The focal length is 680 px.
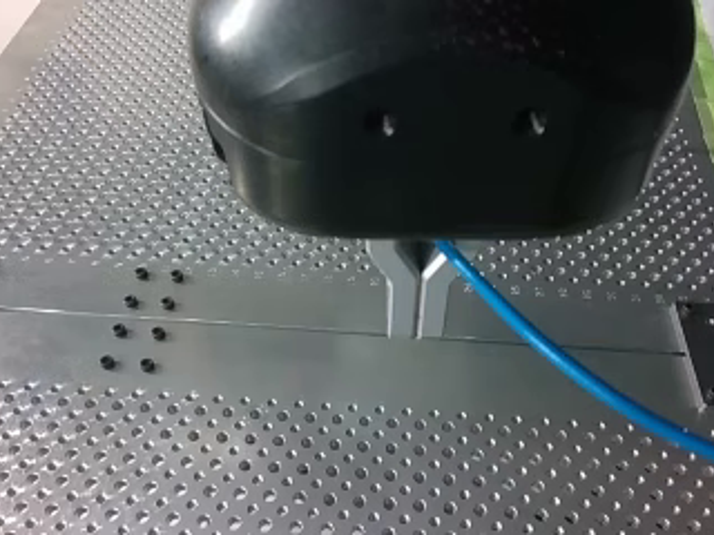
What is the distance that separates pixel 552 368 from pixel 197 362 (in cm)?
27.3

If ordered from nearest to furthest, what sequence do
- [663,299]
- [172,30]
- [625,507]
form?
[625,507], [663,299], [172,30]

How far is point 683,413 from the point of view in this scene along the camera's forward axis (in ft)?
1.62

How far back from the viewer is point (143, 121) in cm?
72.2

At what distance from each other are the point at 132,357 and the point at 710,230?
51.7 cm

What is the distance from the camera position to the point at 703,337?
537 mm

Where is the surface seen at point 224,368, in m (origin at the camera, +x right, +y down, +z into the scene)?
(-0.101, 0.077, 0.515)

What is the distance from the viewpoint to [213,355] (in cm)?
52.4

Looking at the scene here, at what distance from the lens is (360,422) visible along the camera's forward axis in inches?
19.28

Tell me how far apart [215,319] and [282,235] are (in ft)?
0.36

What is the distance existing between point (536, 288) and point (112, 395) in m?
0.35

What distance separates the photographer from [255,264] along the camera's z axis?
0.59 meters

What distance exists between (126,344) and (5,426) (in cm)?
9.9

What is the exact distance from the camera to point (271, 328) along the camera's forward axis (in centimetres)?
54.2

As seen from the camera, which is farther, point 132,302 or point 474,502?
point 132,302

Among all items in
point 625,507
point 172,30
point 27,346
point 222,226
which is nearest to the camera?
point 625,507

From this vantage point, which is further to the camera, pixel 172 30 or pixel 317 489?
pixel 172 30

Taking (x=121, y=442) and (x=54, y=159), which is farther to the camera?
(x=54, y=159)

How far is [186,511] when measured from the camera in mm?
441

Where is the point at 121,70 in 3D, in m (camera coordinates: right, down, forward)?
(-0.267, -0.224, 0.785)

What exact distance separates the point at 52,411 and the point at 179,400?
0.09 meters

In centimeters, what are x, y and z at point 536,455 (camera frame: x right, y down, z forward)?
(12.6, 13.2, 47.0)

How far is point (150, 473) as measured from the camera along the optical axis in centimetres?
45.8
